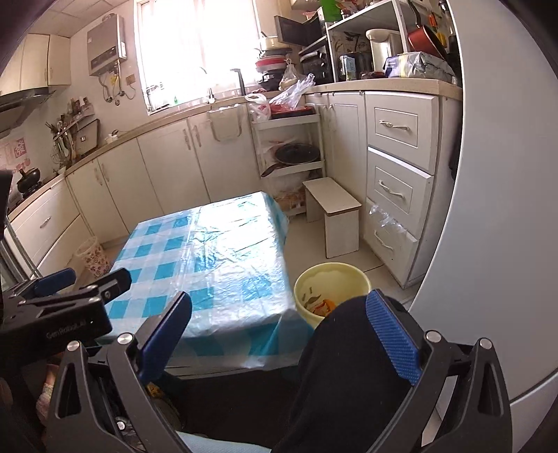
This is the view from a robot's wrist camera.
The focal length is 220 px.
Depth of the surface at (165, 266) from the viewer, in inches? 18.5 inches
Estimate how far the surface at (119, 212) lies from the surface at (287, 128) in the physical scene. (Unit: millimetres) 1335 millimetres
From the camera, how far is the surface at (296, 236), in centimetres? 119.0 centimetres
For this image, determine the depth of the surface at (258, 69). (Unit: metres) 1.211 metres
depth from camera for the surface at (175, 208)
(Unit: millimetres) 1373 millimetres
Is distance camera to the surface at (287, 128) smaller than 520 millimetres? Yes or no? no
